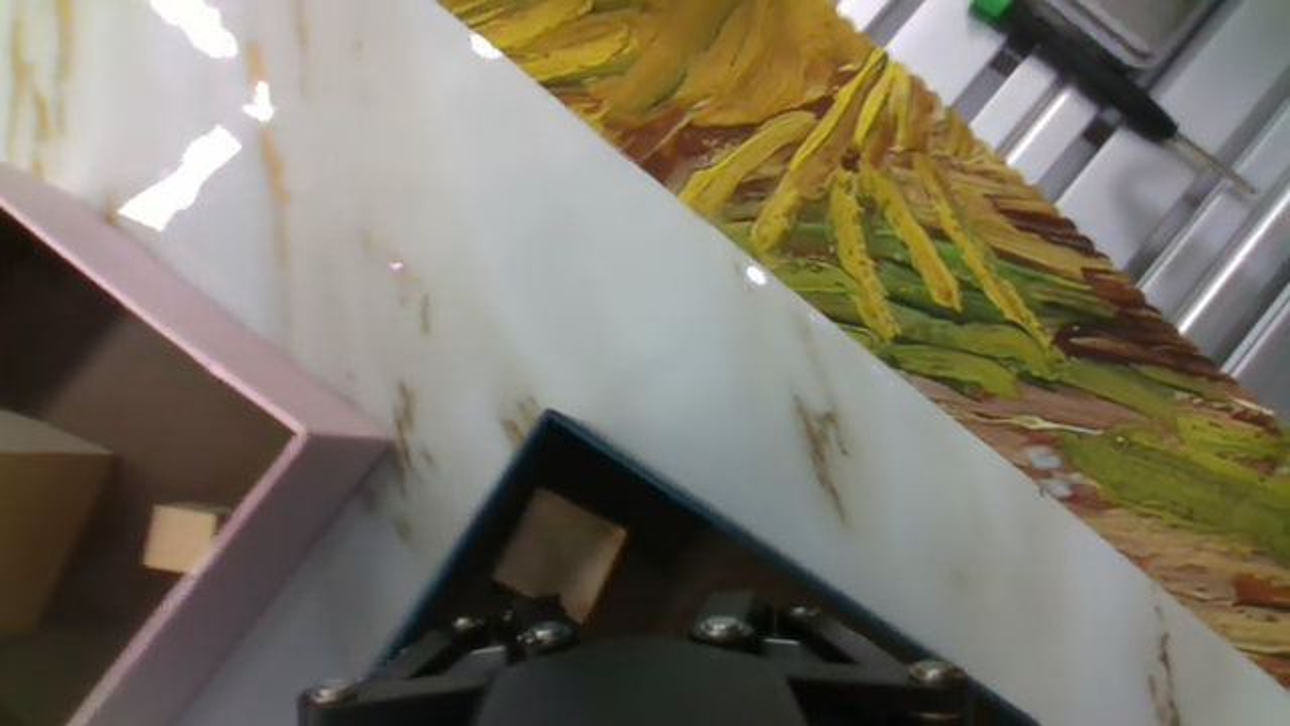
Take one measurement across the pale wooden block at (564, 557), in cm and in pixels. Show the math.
Actual size: about 3.2 cm
Edges: (516, 533), (606, 578)
Apparent size = sqrt((606 - 516)^2 + (578 - 533)^2) = 101 px
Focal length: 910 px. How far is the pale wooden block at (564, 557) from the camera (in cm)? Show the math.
Distance = focal length * actual size / apparent size = 910 * 3.2 / 101 = 28.8 cm
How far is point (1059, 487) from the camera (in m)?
0.300
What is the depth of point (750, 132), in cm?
31.5
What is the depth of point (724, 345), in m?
0.307
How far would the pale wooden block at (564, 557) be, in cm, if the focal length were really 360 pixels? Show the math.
Distance = focal length * actual size / apparent size = 360 * 3.2 / 101 = 11.4 cm
